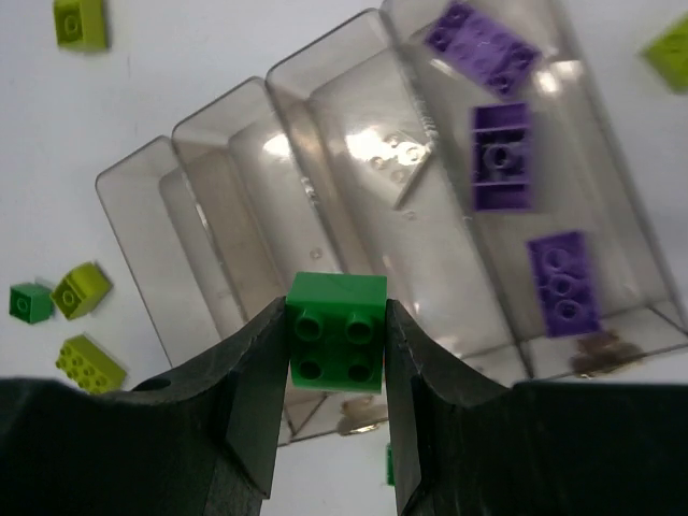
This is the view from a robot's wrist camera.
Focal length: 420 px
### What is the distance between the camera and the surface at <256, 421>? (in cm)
9.4 centimetres

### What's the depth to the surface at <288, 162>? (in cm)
32.4 centimetres

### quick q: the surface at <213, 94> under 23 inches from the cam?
yes

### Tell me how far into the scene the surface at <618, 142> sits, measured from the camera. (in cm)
25.4 centimetres

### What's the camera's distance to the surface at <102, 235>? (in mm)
395 millimetres

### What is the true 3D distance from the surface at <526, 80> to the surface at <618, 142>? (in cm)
6.8 centimetres

